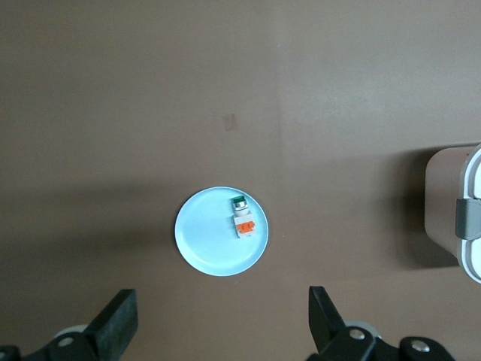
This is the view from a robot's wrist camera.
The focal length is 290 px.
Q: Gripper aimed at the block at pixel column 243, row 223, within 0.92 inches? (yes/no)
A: No.
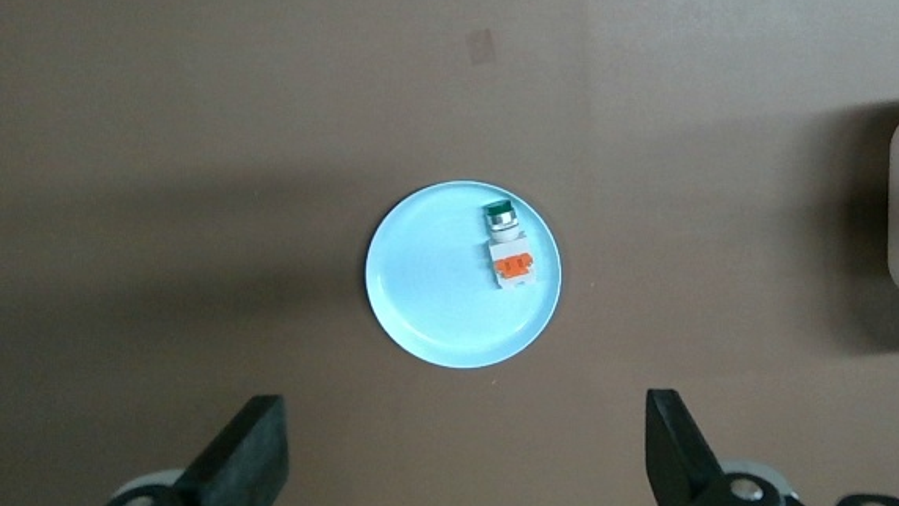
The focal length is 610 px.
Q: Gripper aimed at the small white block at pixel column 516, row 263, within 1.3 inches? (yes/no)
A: No.
